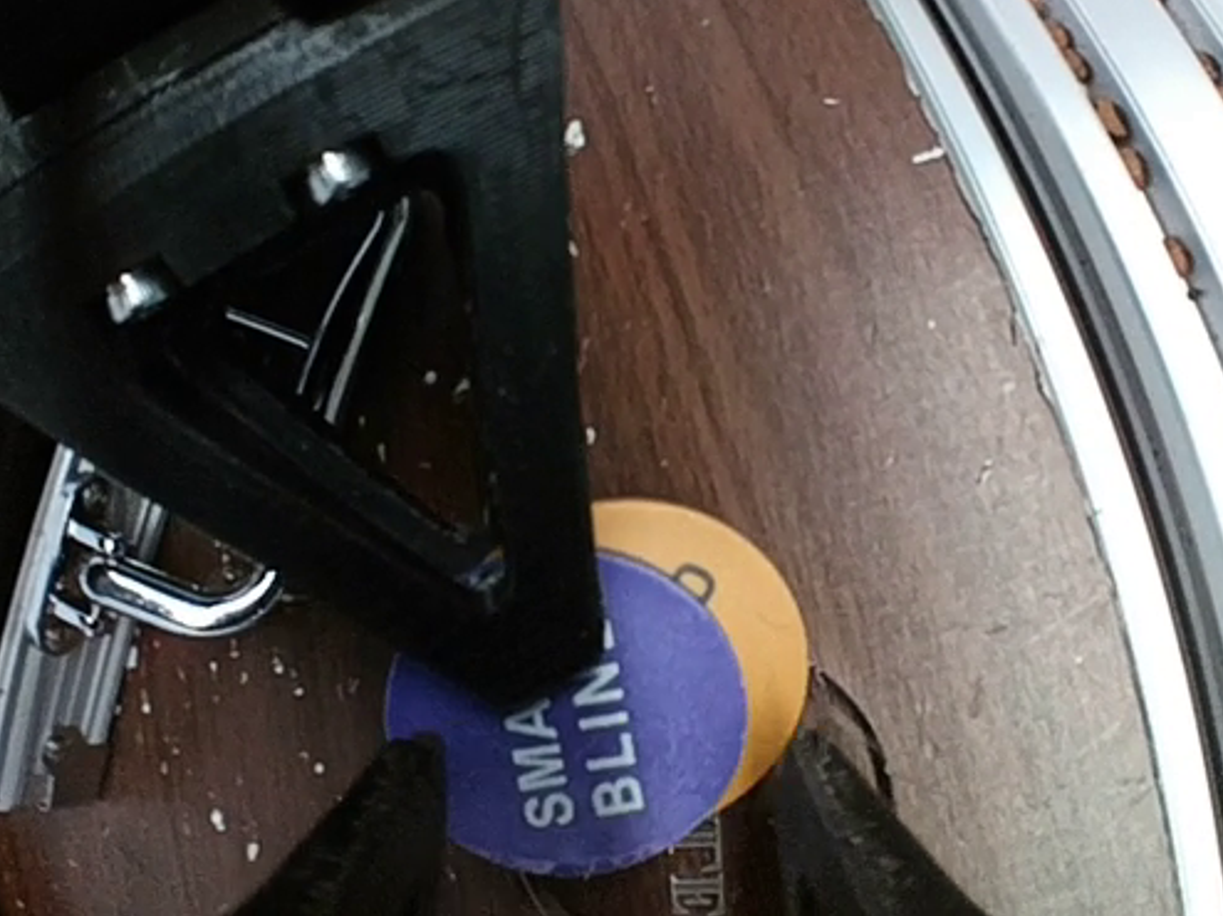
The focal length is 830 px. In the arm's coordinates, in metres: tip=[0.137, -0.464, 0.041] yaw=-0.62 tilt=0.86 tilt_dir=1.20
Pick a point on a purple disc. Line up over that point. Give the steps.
Purple disc: pixel (583, 786)
Going straight down, the gripper lands at: (610, 779)
Error right in the picture ≈ -0.003 m
Error up in the picture ≈ -0.001 m
Picture right, in the arm's axes = (cos(yaw), sin(yaw)) = (cos(-0.62), sin(-0.62)) = (0.814, -0.581)
Picture up, in the arm's axes = (-sin(yaw), cos(yaw)) = (0.581, 0.814)
Move = error right × picture right + error up × picture up = -0.003 × (0.814, -0.581) + (-0.001) × (0.581, 0.814) = (-0.003, 0.001) m
New position = tip + move = (0.137, -0.464) + (-0.003, 0.001) = (0.134, -0.463) m
Length of the move = √((-0.003)² + 0.001²) = 0.003 m
Lined up before the move (within 0.02 m)? 0.003 < 0.02, so yes
